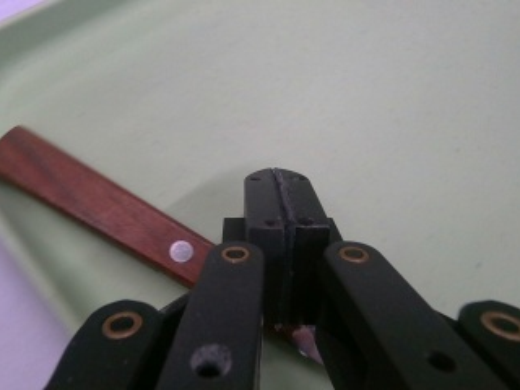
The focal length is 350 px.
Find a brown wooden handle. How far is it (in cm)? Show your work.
Location: (25, 160)
Edge pixels: (87, 225), (111, 182)
Apparent size = √((111 - 87)² + (225 - 182)²) = 49 px
Actual size ≈ 1.4 cm
Depth = focal length · actual size / apparent size = 350 · 1.4 / 49 = 10.0 cm
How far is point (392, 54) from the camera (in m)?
0.15
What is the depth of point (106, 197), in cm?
10.1
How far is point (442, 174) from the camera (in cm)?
12.9
